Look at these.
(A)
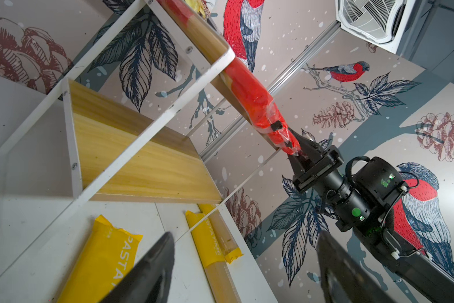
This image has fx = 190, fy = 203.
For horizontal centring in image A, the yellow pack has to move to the right.
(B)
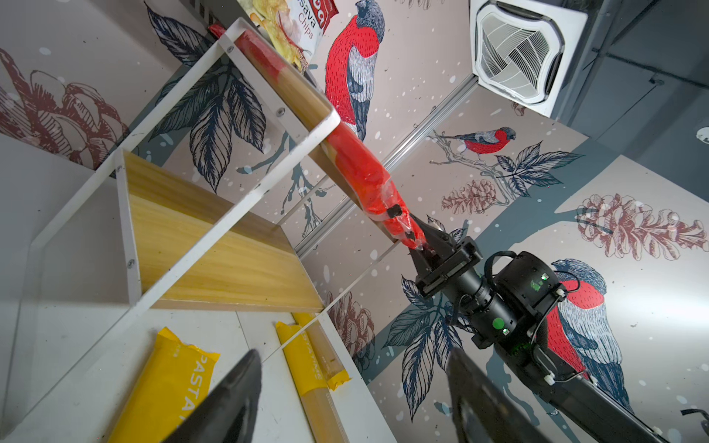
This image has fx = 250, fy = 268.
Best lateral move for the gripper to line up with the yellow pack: left.
